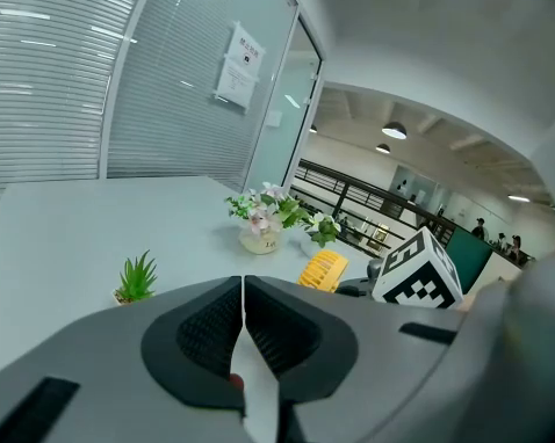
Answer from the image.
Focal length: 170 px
1. Which is farther from the spot the photo was taken from, the spot at pixel (207, 237) or the spot at pixel (294, 67)?
spot at pixel (294, 67)
2. Which is farther out, the spot at pixel (374, 130) or the spot at pixel (256, 34)?
spot at pixel (374, 130)
3. Does the spot at pixel (223, 182) sit beyond the 2.9 m mark from the camera?
no
4. Find which of the spot at pixel (274, 298) and the spot at pixel (296, 161) lies farther from the camera.
spot at pixel (296, 161)
5. Between the spot at pixel (223, 182) and the spot at pixel (207, 237), what's the distance, in meters? Digits only.
0.82
